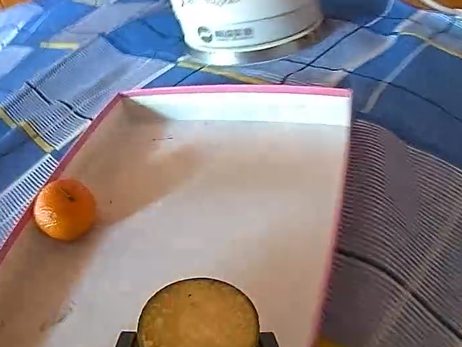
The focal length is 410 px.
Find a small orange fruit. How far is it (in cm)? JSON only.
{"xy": [66, 209], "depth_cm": 24.1}
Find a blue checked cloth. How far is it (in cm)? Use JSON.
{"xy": [457, 125], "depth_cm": 24.4}
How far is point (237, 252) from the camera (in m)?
0.22
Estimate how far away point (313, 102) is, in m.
0.26
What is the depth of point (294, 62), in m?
0.34
